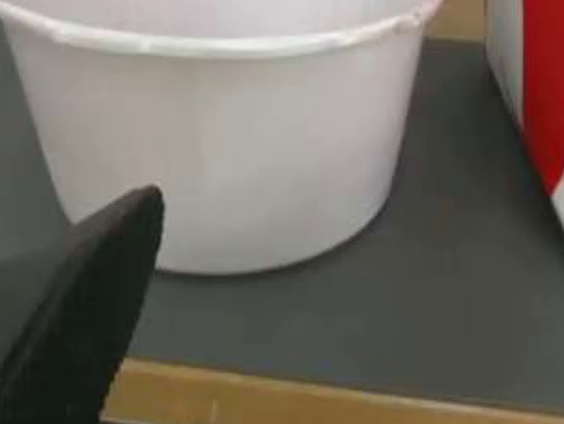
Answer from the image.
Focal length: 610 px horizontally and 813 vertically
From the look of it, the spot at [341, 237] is 11.4 inches from the camera.
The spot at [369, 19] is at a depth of 14.7 inches.
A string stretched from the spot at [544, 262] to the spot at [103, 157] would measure 7.8 inches.
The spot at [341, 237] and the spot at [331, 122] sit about 2.2 inches from each other.
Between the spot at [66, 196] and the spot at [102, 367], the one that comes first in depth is the spot at [102, 367].
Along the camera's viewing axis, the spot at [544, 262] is 10.8 inches out.
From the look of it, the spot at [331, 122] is 9.7 inches from the camera.
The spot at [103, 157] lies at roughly 9.9 inches from the camera.
